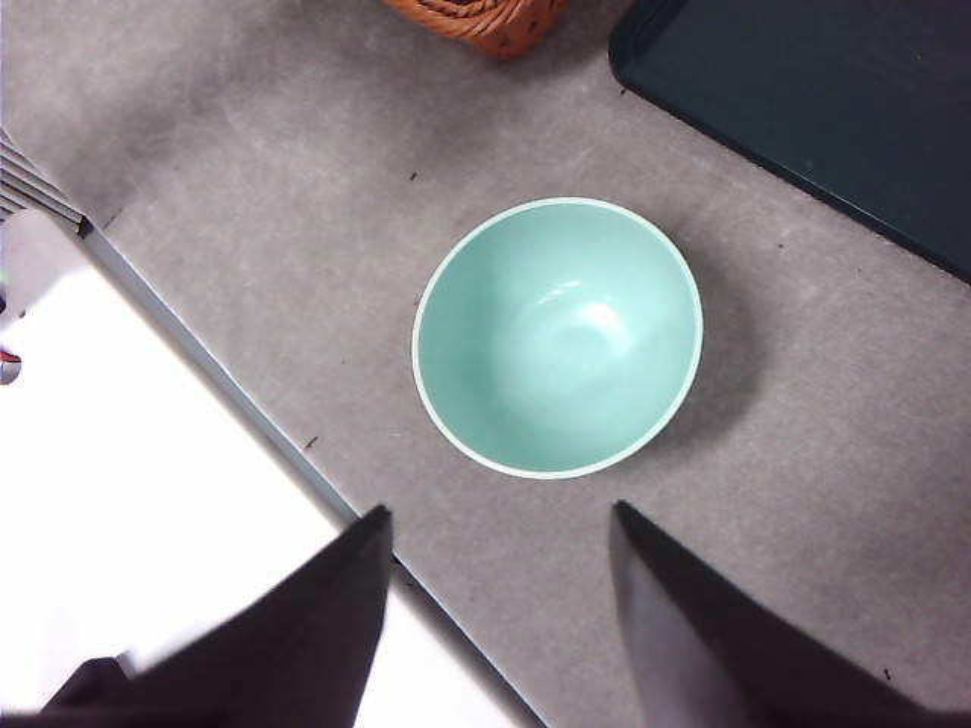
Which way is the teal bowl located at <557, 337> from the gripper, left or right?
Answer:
right
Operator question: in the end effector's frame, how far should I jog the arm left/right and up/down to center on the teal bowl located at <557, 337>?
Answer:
29 mm right, then 37 mm down
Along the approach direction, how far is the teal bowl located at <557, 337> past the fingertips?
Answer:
about 209 mm
